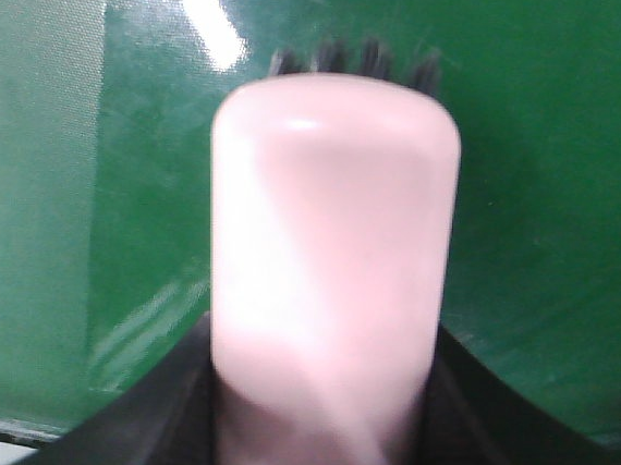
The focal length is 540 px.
| range to pixel (552, 464) | 0.067m |
| pixel (161, 7) observed depth | 0.202m |
| depth of pixel (174, 430) | 0.086m |
| camera range to pixel (562, 1) | 0.186m |
| depth reading for pixel (569, 268) | 0.218m |
| pixel (173, 151) depth | 0.221m |
| pixel (471, 350) camera distance | 0.237m |
